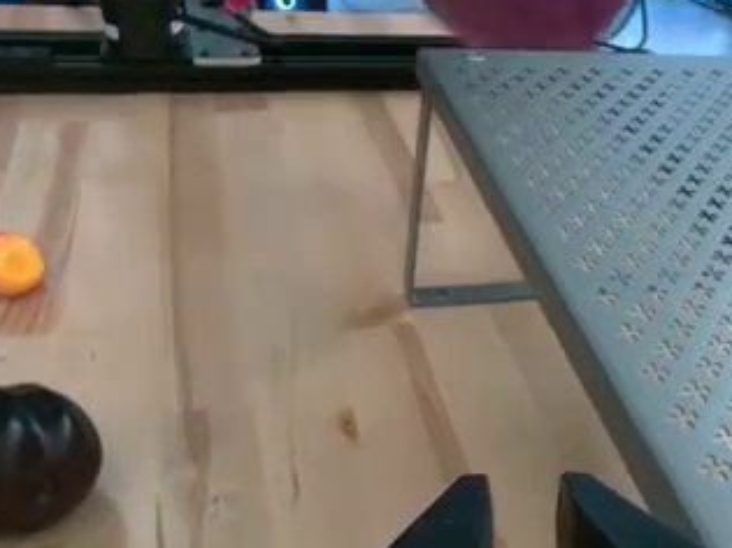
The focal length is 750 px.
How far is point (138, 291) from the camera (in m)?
0.408
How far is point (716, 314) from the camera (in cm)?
21.8
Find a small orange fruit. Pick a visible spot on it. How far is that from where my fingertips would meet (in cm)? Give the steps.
Where the fingertips would meet: at (538, 517), depth ~ 10.9 cm
Small orange fruit: at (3, 258), depth ~ 38.1 cm
Ahead = object depth - fingertip depth = 38.1 - 10.9 = 27.2 cm
Right of the fingertips ~ -24.6 cm
Down from the fingertips ~ -8.5 cm
Total distance = sqrt(ahead**2 + right**2 + down**2) = sqrt(27.2**2 + (-24.6)**2 + (-8.5)**2) = 37.6 cm
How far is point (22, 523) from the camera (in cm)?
27.1
